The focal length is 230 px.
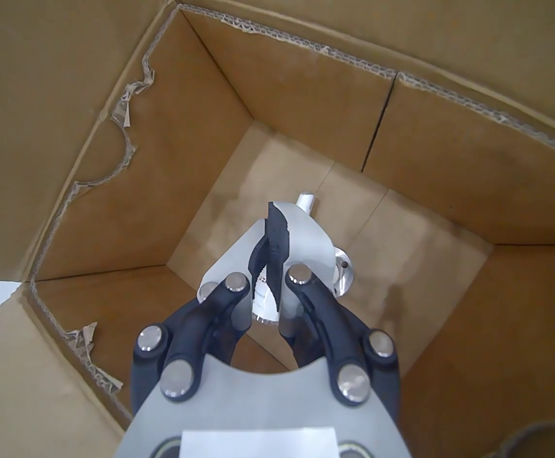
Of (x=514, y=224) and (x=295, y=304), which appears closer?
(x=295, y=304)

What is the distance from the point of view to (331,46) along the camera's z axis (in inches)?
4.35

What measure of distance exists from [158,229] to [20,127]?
148 mm

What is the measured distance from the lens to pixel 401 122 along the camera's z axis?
0.427ft

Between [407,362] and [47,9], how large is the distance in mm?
366

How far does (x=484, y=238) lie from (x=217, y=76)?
0.29m

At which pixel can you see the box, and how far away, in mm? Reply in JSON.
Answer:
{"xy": [309, 119], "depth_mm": 194}

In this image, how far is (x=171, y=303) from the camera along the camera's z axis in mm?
240

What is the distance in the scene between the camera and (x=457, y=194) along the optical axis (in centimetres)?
16.9

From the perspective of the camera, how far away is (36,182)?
134 mm

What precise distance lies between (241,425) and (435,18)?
14.2 cm

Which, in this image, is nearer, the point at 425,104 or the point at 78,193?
the point at 425,104

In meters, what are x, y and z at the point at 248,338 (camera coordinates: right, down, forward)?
(-0.035, 0.126, 0.266)

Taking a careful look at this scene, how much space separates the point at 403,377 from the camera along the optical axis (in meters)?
0.23

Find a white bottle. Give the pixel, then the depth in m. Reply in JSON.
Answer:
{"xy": [305, 200], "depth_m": 0.239}

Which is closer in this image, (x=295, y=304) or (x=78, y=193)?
(x=295, y=304)

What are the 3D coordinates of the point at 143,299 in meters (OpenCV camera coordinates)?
(-0.129, 0.068, 0.219)

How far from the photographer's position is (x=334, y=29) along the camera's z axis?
0.10m

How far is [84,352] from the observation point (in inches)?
5.62
